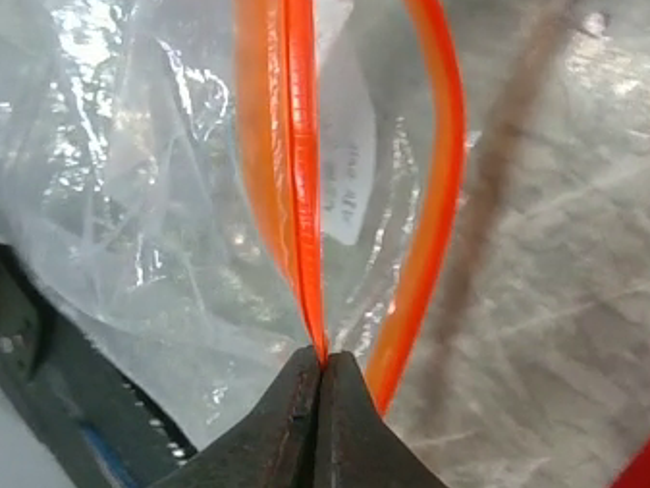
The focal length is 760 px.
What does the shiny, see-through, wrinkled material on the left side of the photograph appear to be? Thin, clear plastic
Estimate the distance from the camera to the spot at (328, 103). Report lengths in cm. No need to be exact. about 24 cm
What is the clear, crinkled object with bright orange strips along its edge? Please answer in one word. Bag
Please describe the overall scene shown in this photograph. A clear, wrinkled plastic bag with bright orange strips fills much of the view, and the dark jaws of a gripper meet at one of the strips. A pale label with blurred dark print is visible behind the orange strip. A dark object appears at the left edge, and a patch of red shows in the lower right corner.
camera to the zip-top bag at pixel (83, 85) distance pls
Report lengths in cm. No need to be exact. about 34 cm
